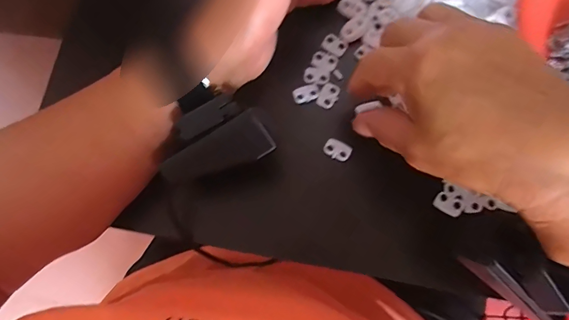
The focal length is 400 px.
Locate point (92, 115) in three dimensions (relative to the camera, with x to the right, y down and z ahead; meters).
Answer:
(-0.109, -0.026, 0.229)

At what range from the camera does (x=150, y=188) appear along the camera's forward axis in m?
0.278

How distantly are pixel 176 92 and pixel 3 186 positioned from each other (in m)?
0.106

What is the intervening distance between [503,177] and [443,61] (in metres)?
0.059

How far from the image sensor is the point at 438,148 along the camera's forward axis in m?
0.193

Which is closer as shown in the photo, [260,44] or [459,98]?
[459,98]

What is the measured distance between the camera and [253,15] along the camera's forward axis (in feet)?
0.772

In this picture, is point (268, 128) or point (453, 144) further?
point (268, 128)

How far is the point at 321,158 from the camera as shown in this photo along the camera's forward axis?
309 millimetres

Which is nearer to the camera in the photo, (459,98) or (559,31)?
(459,98)

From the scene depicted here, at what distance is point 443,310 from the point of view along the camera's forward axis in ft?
1.568

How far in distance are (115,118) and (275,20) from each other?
11.2cm

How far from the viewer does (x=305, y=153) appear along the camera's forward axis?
310 millimetres

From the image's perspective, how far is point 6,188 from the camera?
219 mm

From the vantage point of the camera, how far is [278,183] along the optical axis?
1.014 ft

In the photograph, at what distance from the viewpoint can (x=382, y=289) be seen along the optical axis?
15.24 inches

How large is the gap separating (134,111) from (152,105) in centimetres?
1.0

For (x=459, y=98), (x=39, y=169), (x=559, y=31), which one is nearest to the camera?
(x=459, y=98)

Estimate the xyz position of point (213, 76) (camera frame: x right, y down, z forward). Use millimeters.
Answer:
(-43, -50, 242)

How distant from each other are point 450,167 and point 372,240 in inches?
4.48

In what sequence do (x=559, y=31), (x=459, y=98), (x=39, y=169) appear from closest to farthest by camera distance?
(x=459, y=98) → (x=39, y=169) → (x=559, y=31)

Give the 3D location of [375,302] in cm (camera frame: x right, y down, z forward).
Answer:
(7.8, 12.2, 34.3)

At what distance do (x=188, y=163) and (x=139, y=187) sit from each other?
0.046 m
